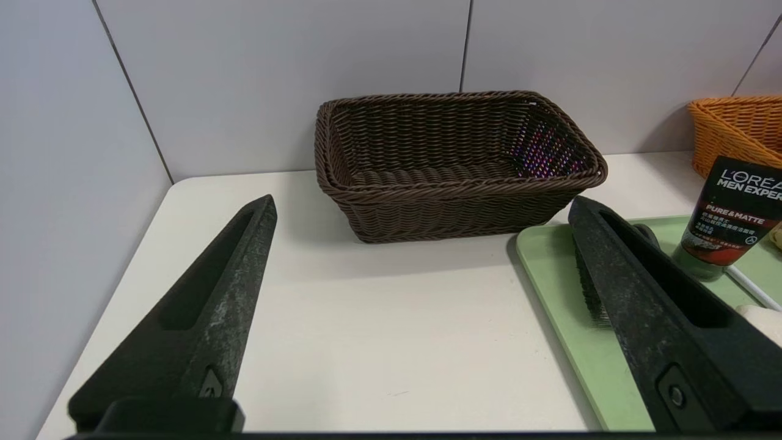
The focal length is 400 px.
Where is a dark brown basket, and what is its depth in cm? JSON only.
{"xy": [449, 165], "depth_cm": 55.6}
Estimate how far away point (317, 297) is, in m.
0.40
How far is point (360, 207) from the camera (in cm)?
37.7
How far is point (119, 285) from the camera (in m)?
0.41
